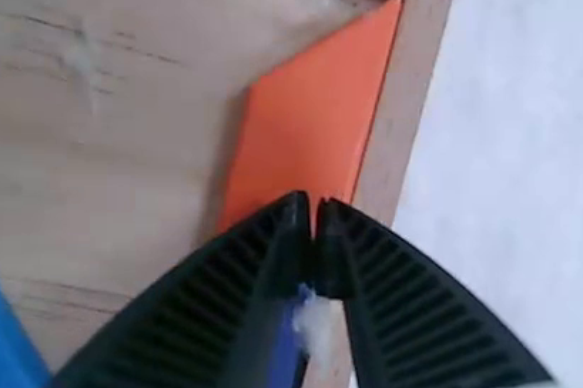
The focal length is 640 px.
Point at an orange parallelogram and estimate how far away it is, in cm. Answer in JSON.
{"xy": [312, 109], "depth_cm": 12.0}
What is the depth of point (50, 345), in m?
0.132
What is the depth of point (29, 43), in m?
0.121
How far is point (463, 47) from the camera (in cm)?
13.1
